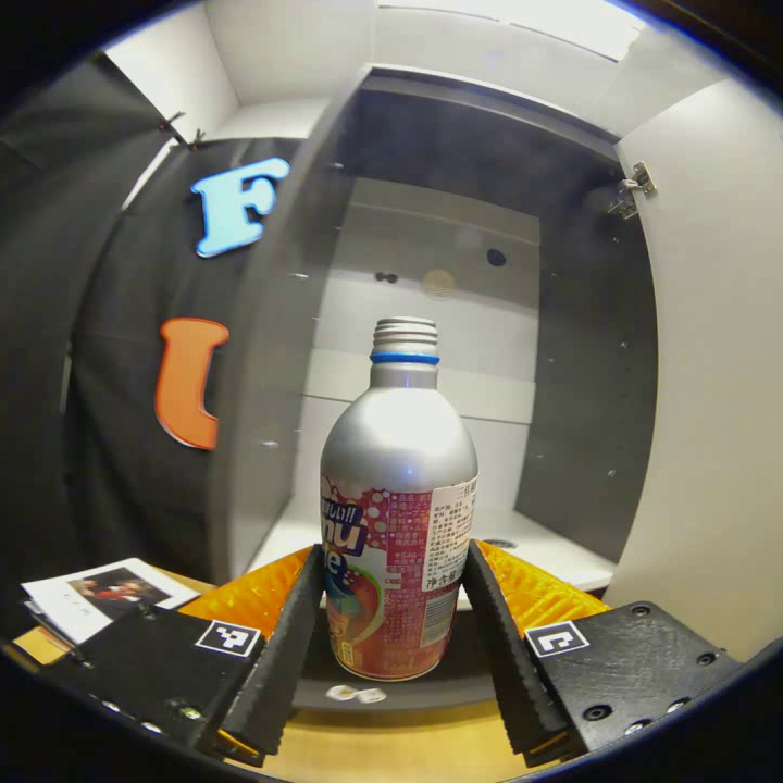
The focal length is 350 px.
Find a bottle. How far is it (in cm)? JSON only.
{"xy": [400, 449], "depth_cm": 10.3}
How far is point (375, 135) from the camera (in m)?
0.380
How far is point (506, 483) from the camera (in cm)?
53.5
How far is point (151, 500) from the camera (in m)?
0.584
